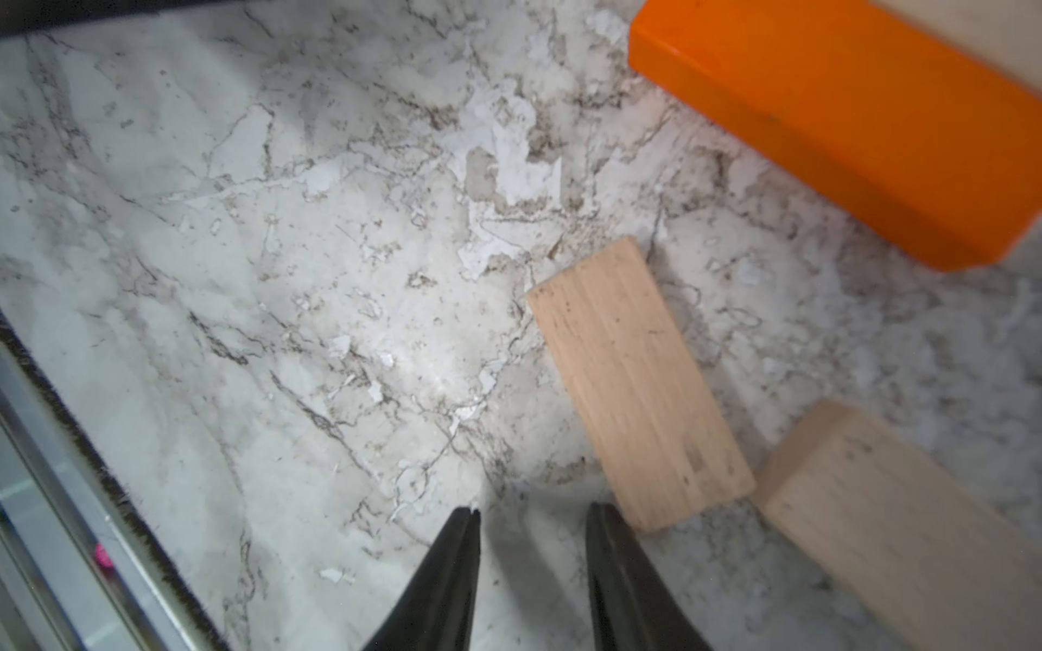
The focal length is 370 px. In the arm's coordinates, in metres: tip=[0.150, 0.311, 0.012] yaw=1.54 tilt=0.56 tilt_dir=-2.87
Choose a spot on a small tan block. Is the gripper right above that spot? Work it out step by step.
Small tan block: pixel (636, 383)
Going straight down, the gripper lands at: (525, 525)
Gap right in the picture ≈ 0.028 m
Gap up in the picture ≈ 0.038 m
Picture right, in the arm's axes = (cos(yaw), sin(yaw)) = (cos(1.54), sin(1.54)) = (0.031, 1.000)
Picture up, in the arm's axes = (-sin(yaw), cos(yaw)) = (-1.000, 0.031)
Move = gap right × picture right + gap up × picture up = 0.028 × (0.031, 1.000) + 0.038 × (-1.000, 0.031) = (-0.037, 0.029) m
Goal = tip + move = (0.150, 0.311) + (-0.037, 0.029) = (0.113, 0.340) m
Length of the move = √((-0.037)² + 0.029²) = 0.047 m
Lined up (within 0.02 m)? 0.047 ≥ 0.02, so no
